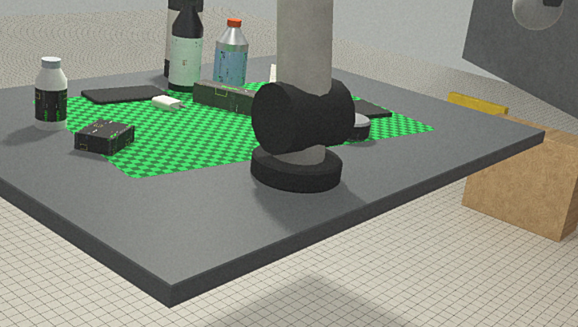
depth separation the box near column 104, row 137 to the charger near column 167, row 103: 0.25 m
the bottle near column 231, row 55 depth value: 1.48 m
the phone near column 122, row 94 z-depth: 1.38 m
